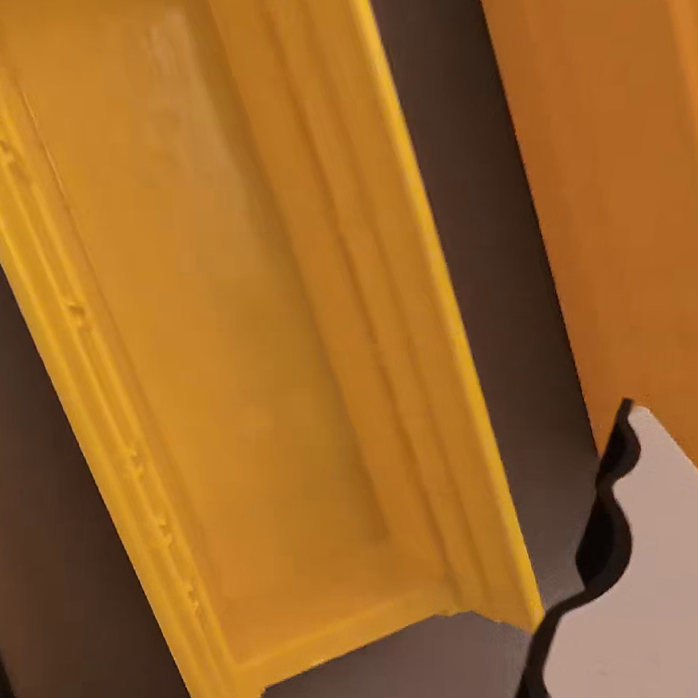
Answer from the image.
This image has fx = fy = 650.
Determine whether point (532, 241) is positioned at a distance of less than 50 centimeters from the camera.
Yes

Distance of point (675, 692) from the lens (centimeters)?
6.9 centimeters

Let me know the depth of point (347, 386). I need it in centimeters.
27.2 centimeters

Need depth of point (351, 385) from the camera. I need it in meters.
0.268 meters

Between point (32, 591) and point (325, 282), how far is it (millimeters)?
173 millimeters

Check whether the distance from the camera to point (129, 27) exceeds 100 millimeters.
Yes

